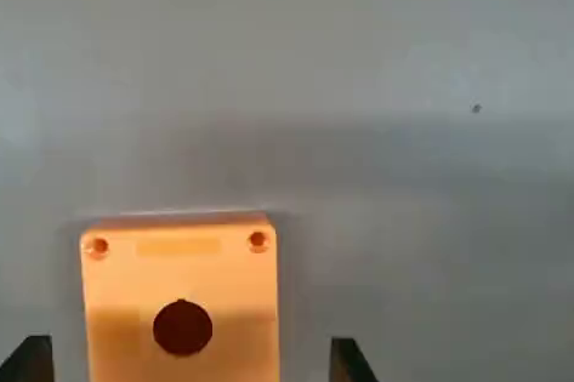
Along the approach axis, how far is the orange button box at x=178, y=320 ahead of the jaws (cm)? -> 1.9 centimeters
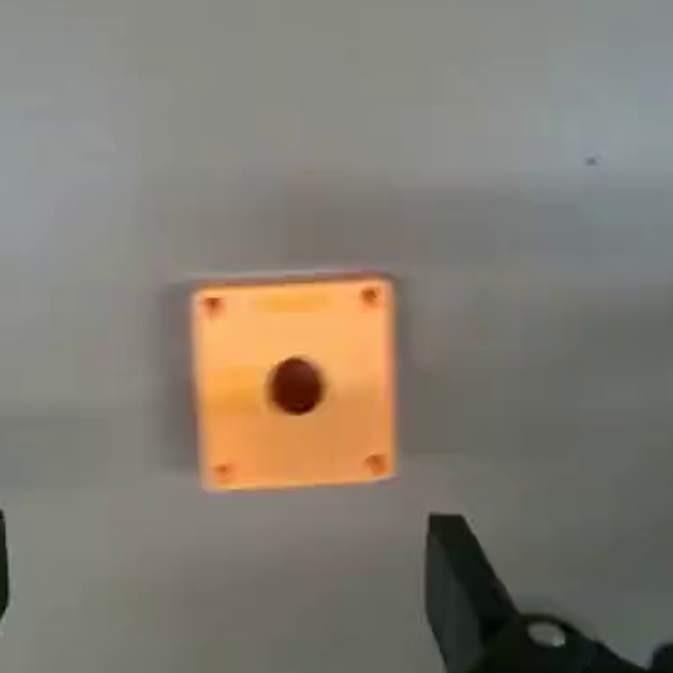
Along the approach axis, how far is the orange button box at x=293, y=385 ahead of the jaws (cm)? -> 11.1 centimeters
